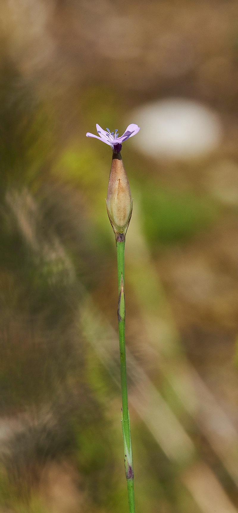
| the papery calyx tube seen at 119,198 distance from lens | 2.8 in. |
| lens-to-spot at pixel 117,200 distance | 2.8 in. |
